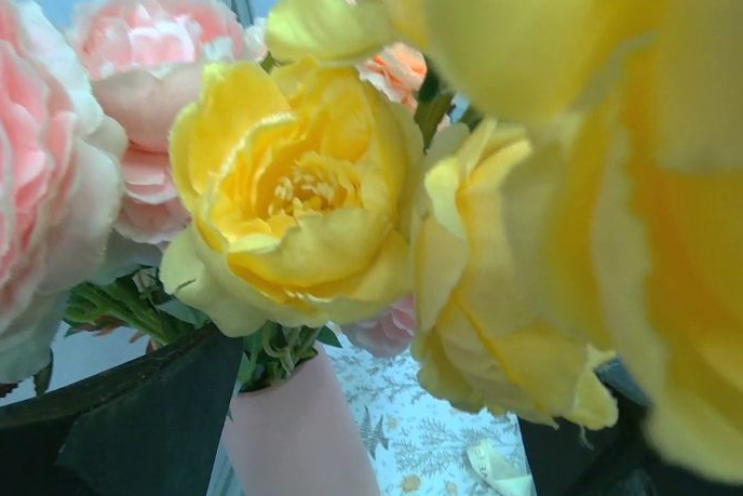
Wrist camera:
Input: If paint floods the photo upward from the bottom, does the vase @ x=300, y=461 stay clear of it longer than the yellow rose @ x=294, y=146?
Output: No.
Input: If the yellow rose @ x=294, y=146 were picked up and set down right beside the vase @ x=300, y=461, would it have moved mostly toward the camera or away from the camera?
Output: Away from the camera.
